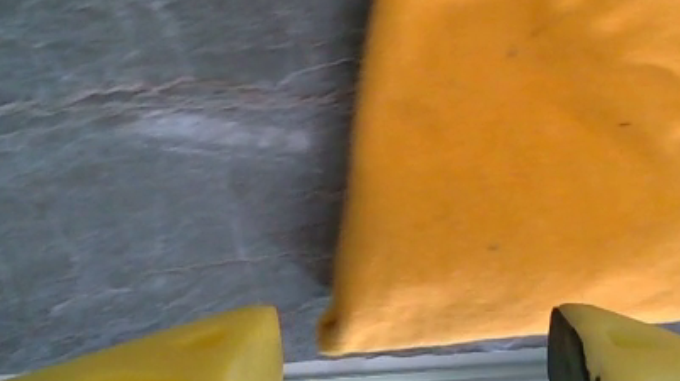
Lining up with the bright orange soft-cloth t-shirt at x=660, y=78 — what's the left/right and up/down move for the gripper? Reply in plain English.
For the TCP to aim directly at the bright orange soft-cloth t-shirt, the required in-plane correction is 6.1 cm right and 0.4 cm up.
